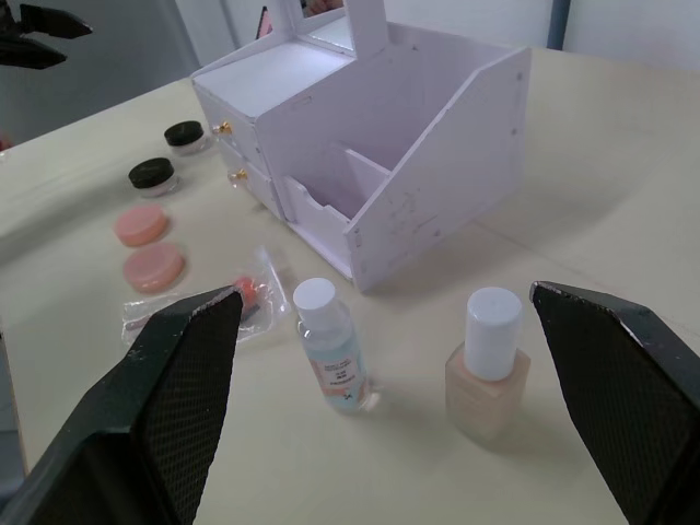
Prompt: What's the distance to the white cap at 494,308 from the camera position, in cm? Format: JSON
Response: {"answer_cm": 18.6}

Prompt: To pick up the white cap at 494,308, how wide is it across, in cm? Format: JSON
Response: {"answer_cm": 2.2}

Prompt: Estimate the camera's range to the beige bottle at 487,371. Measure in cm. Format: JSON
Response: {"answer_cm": 20.4}

